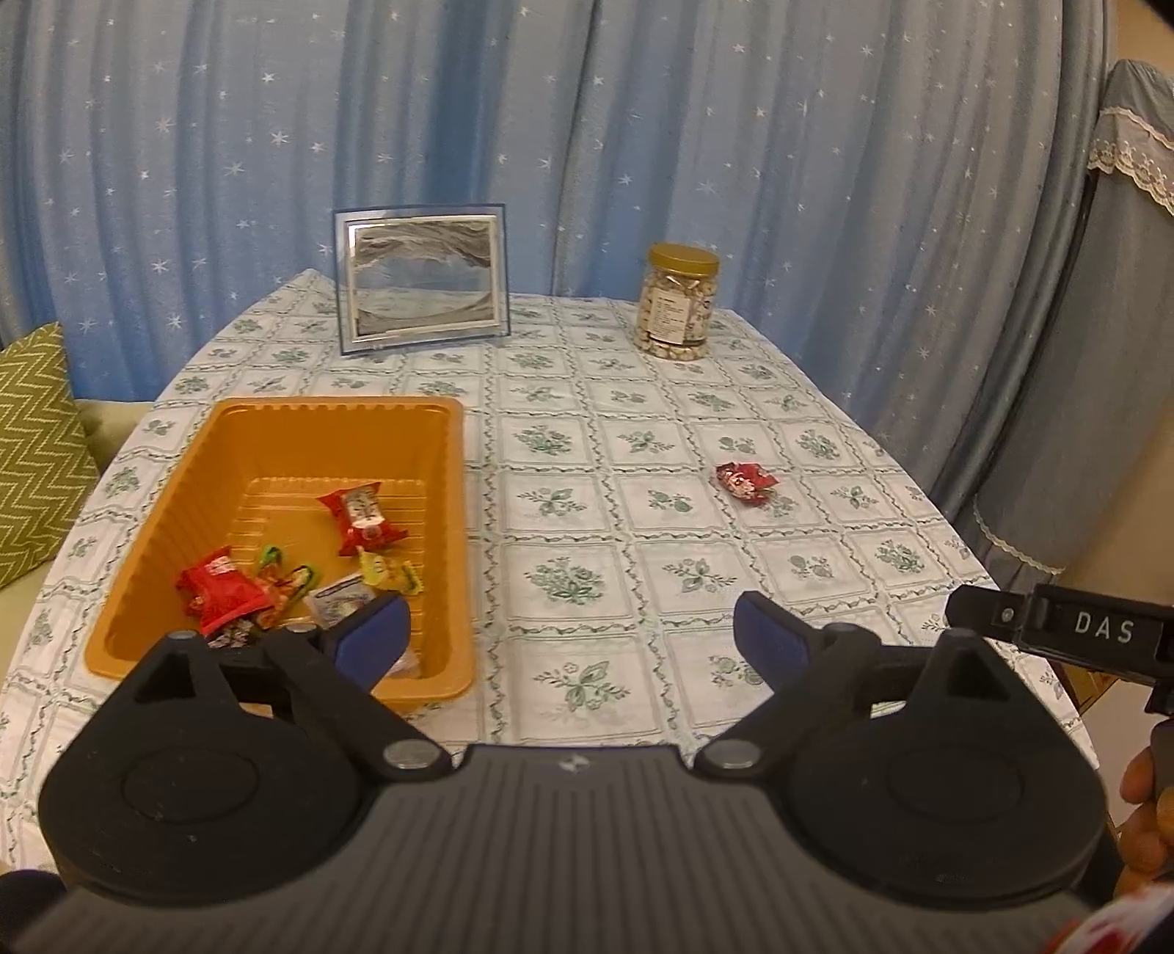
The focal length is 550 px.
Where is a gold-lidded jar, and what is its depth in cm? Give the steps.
Pixel: (679, 289)
Endpoints: (640, 296), (711, 307)
Apparent size = sqrt((711 - 640)**2 + (307 - 296)**2) = 72 px
Real size ~ 9.5 cm
Depth = focal length * real size / apparent size = 550 * 9.5 / 72 = 72.6 cm
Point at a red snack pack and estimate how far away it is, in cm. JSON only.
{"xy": [365, 528], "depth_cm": 35.4}
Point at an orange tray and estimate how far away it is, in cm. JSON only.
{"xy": [246, 485], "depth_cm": 40.4}
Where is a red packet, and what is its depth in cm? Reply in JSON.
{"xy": [748, 481], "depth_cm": 47.8}
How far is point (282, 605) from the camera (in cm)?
30.0
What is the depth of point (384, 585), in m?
0.326
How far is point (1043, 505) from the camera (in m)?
0.987
